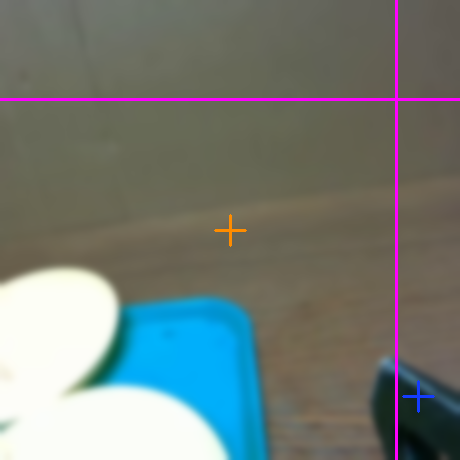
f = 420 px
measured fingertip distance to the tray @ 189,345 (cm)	28.2
